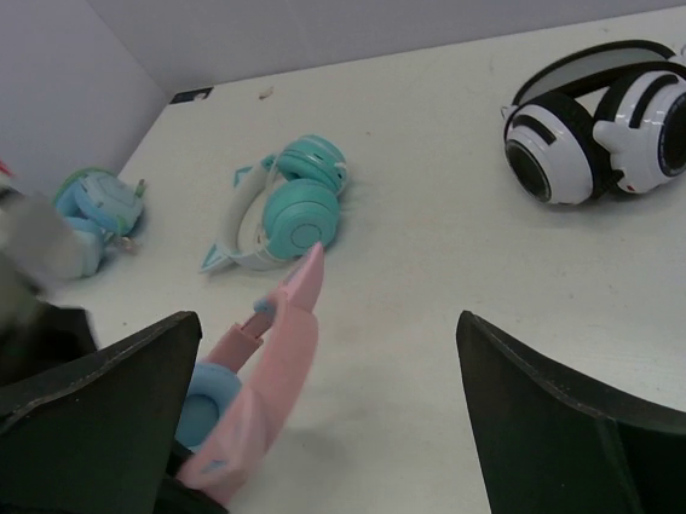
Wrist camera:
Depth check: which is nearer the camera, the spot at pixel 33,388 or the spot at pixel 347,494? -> The spot at pixel 33,388
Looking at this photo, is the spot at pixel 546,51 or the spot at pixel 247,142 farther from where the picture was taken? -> The spot at pixel 247,142
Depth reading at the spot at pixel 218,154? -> ~76.4 centimetres
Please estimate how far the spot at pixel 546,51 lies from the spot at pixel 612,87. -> ~22.9 centimetres
